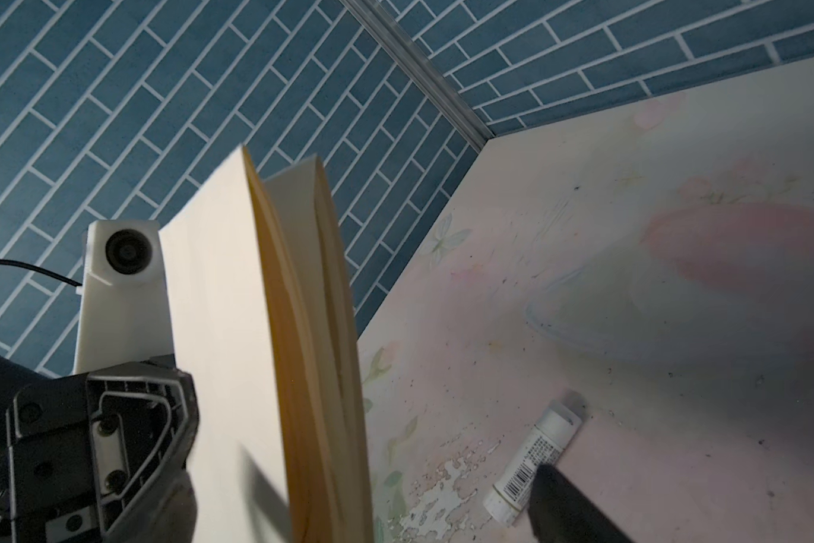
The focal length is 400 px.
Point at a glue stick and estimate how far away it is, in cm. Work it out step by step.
Position in the image: (507, 498)
Edges: (494, 517), (569, 410)
Apparent size = sqrt((569 - 494)^2 + (517 - 410)^2) = 131 px
Real size: about 9.7 cm
Depth = focal length * real size / apparent size = 400 * 9.7 / 131 = 29.6 cm
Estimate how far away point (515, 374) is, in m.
0.397
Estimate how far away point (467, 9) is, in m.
0.584
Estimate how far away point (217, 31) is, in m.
0.636
